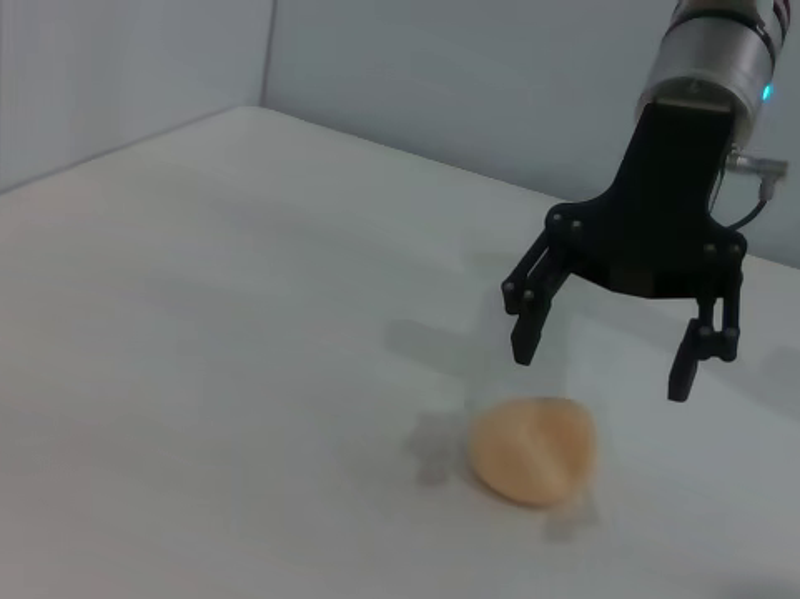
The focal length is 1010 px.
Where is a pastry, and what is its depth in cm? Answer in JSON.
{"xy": [534, 450], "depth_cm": 49.2}
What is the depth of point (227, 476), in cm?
45.9
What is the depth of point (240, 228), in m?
0.707
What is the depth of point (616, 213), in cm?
45.6
